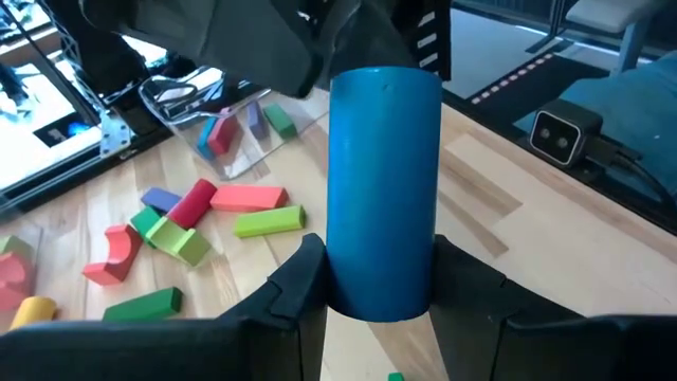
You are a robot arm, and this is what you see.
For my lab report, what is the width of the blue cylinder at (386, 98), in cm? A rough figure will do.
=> 3
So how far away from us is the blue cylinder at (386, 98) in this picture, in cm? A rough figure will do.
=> 8
